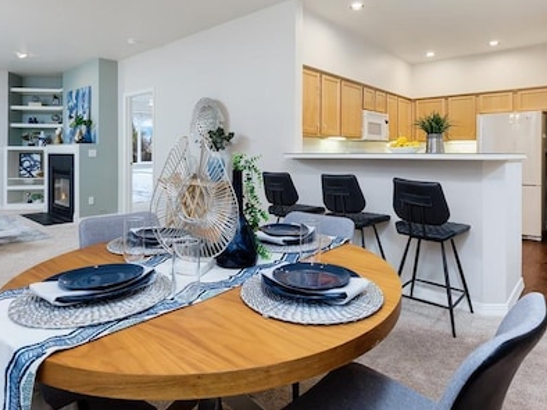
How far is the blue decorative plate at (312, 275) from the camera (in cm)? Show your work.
Opposite edges: (271, 275), (351, 278)
Actual size ≈ 22.7 cm
Apparent size = sqrt((351 - 271)^2 + (278 - 275)^2) = 80 px
Focal length ≈ 380 px
Depth = focal length * actual size / apparent size = 380 * 22.7 / 80 = 107.8 cm
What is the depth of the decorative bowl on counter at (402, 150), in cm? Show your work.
Opposite edges: (386, 149), (423, 149)
Actual size ≈ 35.9 cm
Apparent size = 423 - 386 = 37 px
Depth = focal length * actual size / apparent size = 380 * 35.9 / 37 = 368.7 cm
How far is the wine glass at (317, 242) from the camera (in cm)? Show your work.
Opposite edges: (318, 231), (299, 259)
Actual size ≈ 13.3 cm
Apparent size = sqrt((318 - 299)^2 + (259 - 231)^2) = 34 px
Depth = focal length * actual size / apparent size = 380 * 13.3 / 34 = 148.6 cm
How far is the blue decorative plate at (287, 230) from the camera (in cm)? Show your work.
Opposite edges: (259, 229), (310, 230)
Actual size ≈ 22.0 cm
Apparent size = sqrt((310 - 259)^2 + (230 - 229)^2) = 51 px
Depth = focal length * actual size / apparent size = 380 * 22.0 / 51 = 163.9 cm
